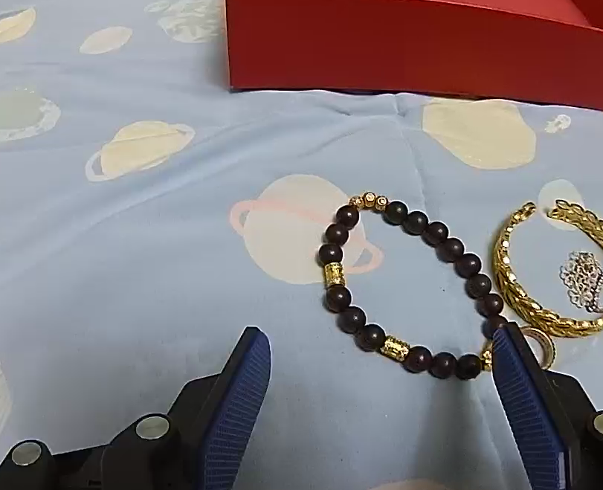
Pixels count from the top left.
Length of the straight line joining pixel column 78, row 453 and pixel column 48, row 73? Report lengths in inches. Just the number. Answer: 7.5
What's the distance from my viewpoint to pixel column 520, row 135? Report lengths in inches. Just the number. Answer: 7.3
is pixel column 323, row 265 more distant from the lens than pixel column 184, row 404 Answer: Yep
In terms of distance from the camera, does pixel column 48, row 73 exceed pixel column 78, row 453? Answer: Yep
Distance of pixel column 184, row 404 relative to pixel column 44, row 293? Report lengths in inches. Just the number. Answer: 3.3
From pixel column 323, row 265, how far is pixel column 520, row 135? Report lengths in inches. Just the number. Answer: 4.4
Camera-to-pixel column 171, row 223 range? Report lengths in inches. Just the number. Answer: 6.2
